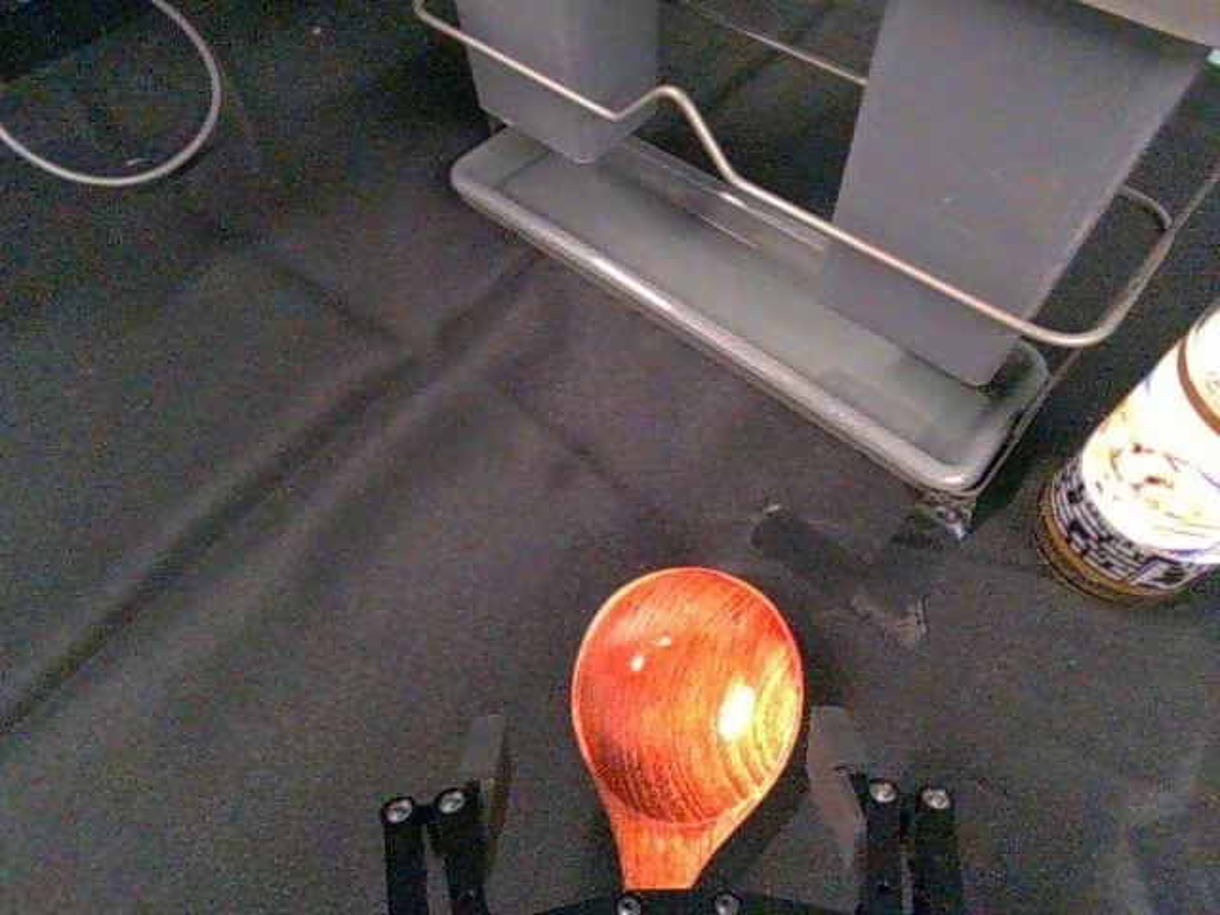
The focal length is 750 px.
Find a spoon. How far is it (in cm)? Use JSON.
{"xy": [689, 685], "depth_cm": 19.9}
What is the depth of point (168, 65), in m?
0.38
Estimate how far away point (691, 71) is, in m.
0.36
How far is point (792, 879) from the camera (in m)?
0.20
